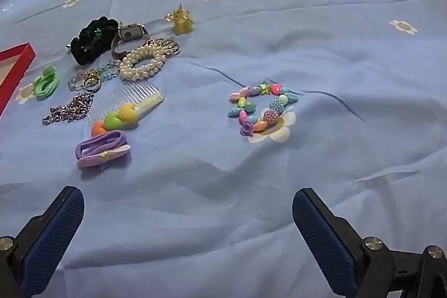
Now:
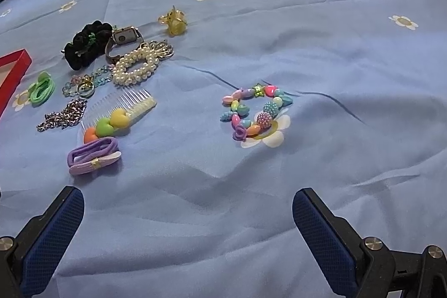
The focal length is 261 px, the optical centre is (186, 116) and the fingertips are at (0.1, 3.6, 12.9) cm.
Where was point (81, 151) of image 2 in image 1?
[89, 144]
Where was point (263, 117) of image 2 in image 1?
[270, 113]
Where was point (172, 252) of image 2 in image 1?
[182, 243]
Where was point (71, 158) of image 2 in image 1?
[79, 151]
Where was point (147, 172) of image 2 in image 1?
[156, 165]
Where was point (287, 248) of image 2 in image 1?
[293, 240]
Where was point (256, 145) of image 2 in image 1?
[263, 140]
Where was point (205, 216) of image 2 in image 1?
[214, 208]
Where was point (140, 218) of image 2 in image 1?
[149, 210]
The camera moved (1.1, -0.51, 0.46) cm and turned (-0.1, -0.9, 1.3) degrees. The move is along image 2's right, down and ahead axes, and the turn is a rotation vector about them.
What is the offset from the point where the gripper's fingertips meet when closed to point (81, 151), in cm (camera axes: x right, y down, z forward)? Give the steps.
Match in image 1: (89, 144)
Lens distortion: too large to triangulate
Depth ≈ 22.4 cm
Right of the camera ≈ -9.6 cm
Down from the camera ≈ 3.3 cm
Offset = (right, down, depth) - fingertips = (-9.6, 3.3, 22.4) - (0.1, 3.6, 12.9) = (-9.7, -0.3, 9.5) cm
Between the fingers? no
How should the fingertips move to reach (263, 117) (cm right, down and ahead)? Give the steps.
Match in image 1: (270, 113)
Lens distortion: small
Corrected for the turn = (270, 113) rotated by (0.1, 0.9, -1.3) degrees = (274, 111)
Shift in x = 274 - 263 = 11 px
Pixels from centre = 274 - 186 = 88 px
Depth = (focal length * move right - pixels from centre * move ahead) / shift = (261 * 1.1 - 88 * 0.46) / 11 = (287.1 - 40.48) / 11 = 246.62 / 11 = 22.4 cm
Right of the camera ≈ 6.9 cm
Down from the camera ≈ 0.1 cm
Offset = (right, down, depth) - fingertips = (6.9, 0.1, 22.4) - (0.1, 3.6, 12.9) = (6.8, -3.5, 9.5) cm
Between the fingers? no
